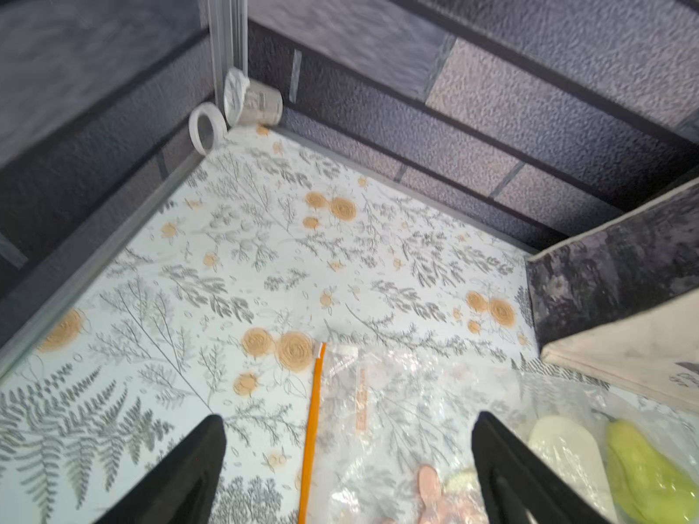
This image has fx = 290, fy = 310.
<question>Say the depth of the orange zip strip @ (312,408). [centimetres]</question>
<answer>29.2</answer>
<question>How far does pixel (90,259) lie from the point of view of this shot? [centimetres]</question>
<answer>30.8</answer>
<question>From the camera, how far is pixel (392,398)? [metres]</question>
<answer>0.321</answer>
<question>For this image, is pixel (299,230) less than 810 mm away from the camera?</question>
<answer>Yes.</answer>
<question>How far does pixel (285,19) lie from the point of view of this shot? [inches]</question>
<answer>14.5</answer>
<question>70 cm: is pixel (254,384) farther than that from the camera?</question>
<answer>No.</answer>
